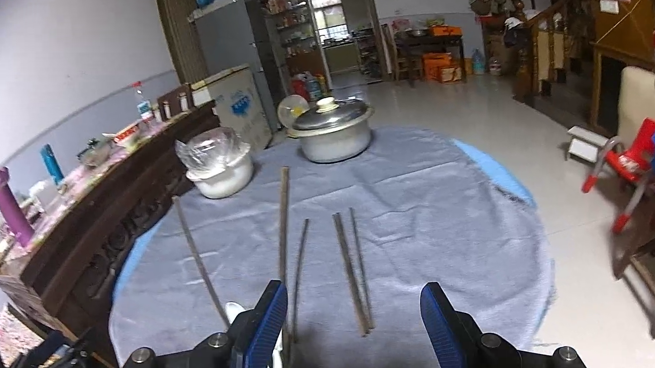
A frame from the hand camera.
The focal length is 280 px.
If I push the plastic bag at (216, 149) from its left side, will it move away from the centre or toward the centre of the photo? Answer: toward the centre
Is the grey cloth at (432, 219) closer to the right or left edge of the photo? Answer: right
